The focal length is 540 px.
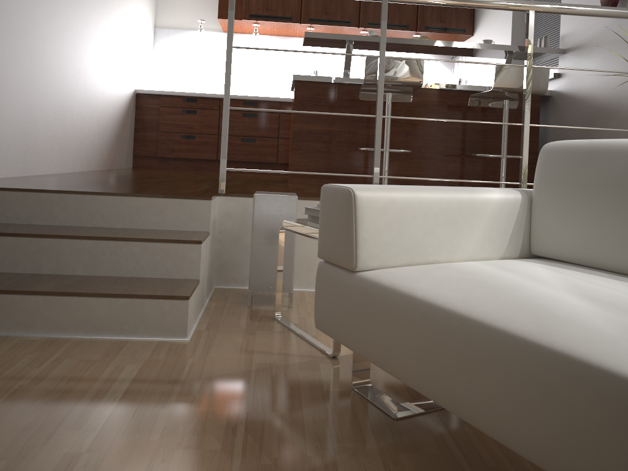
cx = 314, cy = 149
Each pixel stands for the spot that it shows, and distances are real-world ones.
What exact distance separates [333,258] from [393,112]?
270cm

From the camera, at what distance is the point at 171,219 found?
7.65 ft

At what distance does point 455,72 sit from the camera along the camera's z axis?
6266 mm

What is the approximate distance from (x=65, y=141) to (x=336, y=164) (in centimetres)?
191

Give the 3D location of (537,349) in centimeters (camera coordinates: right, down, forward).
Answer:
(35, 31, 83)

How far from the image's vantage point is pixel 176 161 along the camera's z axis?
18.2 ft

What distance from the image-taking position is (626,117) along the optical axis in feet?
10.3

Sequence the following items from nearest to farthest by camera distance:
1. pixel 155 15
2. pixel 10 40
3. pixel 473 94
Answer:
1. pixel 10 40
2. pixel 473 94
3. pixel 155 15

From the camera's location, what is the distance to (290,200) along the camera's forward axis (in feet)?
7.54

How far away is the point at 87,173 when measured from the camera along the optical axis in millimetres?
3790

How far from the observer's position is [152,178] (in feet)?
12.0

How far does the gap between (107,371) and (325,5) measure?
15.3 feet

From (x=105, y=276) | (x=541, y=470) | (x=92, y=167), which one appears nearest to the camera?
(x=541, y=470)

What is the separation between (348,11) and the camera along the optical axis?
5.64 metres

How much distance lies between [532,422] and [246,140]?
4.88 metres

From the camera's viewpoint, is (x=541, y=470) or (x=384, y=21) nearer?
(x=541, y=470)

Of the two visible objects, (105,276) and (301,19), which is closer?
(105,276)

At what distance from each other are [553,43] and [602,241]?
3.37 m

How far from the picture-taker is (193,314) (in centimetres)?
196

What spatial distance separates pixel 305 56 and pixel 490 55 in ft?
8.70

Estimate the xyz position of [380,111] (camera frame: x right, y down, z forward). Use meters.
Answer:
(0.33, -0.19, 2.67)

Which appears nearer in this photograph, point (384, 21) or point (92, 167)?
point (384, 21)

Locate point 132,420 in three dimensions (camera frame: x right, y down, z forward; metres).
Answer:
(-0.43, 0.64, 1.28)
